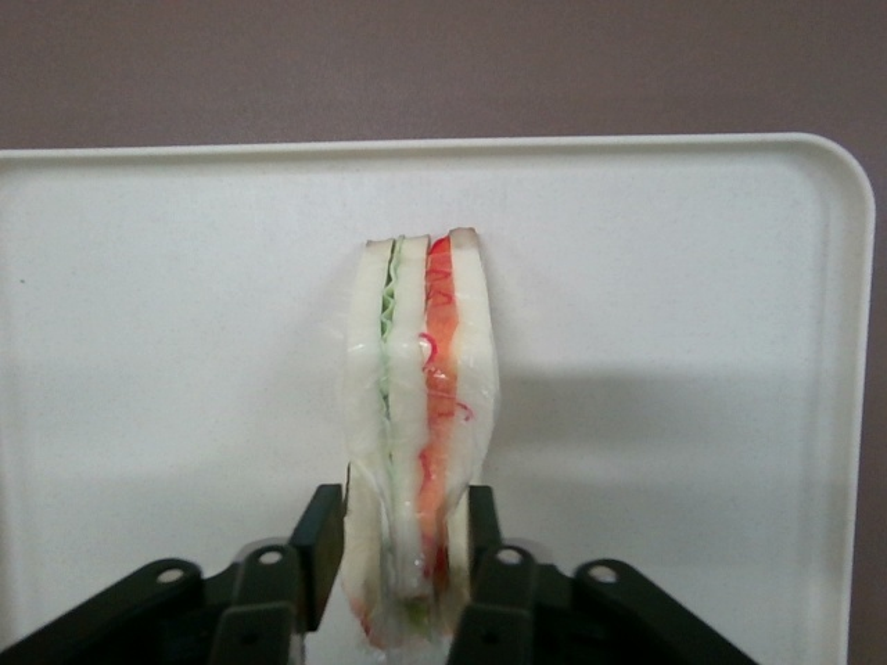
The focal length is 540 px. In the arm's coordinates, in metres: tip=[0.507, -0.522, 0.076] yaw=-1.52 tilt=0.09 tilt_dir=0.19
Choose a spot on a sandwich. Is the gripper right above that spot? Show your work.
Sandwich: pixel (420, 416)
Spot straight below the gripper: (407, 511)
Gap right in the picture ≈ 0.004 m
Gap up in the picture ≈ 0.029 m
Picture right, in the arm's axes = (cos(yaw), sin(yaw)) = (cos(-1.52), sin(-1.52)) = (0.051, -0.999)
Picture up, in the arm's axes = (-sin(yaw), cos(yaw)) = (0.999, 0.051)
Move = gap right × picture right + gap up × picture up = 0.004 × (0.051, -0.999) + 0.029 × (0.999, 0.051) = (0.029, -0.003) m
Target = tip + move = (0.507, -0.522) + (0.029, -0.003) = (0.536, -0.525) m
Length of the move = √(0.029² + (-0.003)²) = 0.029 m
Lined up (within 0.02 m)? 0.029 ≥ 0.02, so no
